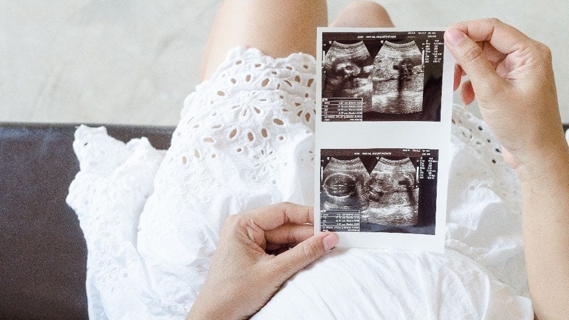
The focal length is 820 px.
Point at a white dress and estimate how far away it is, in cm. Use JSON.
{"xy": [271, 167], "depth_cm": 81.9}
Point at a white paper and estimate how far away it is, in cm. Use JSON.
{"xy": [382, 135], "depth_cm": 68.5}
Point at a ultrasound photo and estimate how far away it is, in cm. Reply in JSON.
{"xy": [382, 75], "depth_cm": 68.1}
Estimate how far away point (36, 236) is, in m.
0.920
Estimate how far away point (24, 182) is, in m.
0.939
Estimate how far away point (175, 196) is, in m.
0.798
